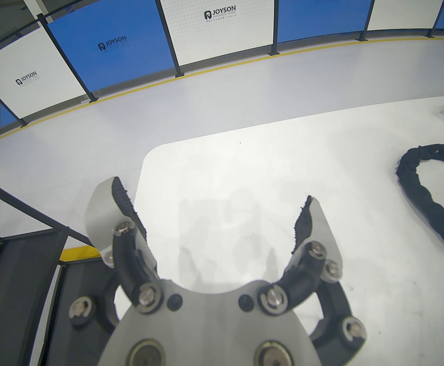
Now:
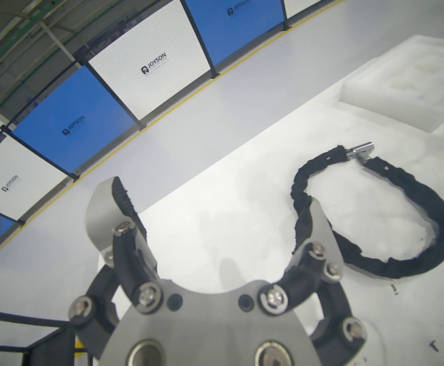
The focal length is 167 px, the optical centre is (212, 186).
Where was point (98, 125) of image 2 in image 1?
[136, 53]
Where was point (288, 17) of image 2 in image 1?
[368, 29]
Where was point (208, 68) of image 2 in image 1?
[271, 42]
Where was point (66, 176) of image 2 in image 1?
[84, 94]
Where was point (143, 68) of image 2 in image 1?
[206, 12]
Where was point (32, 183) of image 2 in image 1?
[48, 87]
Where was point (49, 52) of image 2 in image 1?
out of view
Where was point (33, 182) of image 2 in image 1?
[49, 86]
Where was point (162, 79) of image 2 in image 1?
[221, 32]
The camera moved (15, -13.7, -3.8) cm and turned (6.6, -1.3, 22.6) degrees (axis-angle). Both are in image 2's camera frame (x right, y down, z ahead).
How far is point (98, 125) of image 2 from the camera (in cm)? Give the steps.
Match in image 1: (136, 53)
Lens distortion: too large to triangulate
Depth by eye: about 254.9 cm
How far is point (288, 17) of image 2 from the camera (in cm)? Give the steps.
Match in image 1: (368, 29)
Lens distortion: too large to triangulate
Depth by eye: about 255.0 cm
